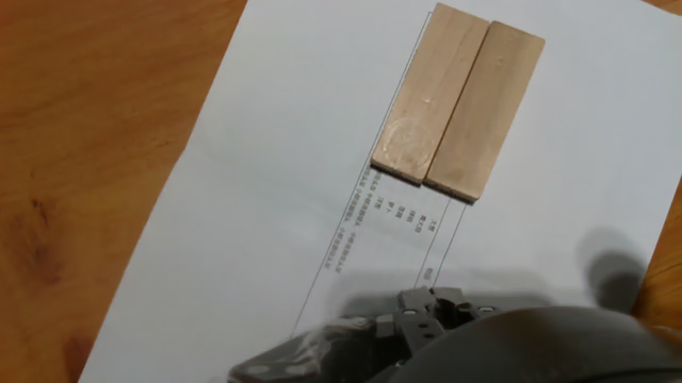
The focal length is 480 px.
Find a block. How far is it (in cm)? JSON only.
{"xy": [453, 36], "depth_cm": 21.0}
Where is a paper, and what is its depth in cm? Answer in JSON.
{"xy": [230, 285], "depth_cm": 21.9}
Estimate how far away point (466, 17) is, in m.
0.210
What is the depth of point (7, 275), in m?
0.224
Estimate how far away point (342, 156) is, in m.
0.222
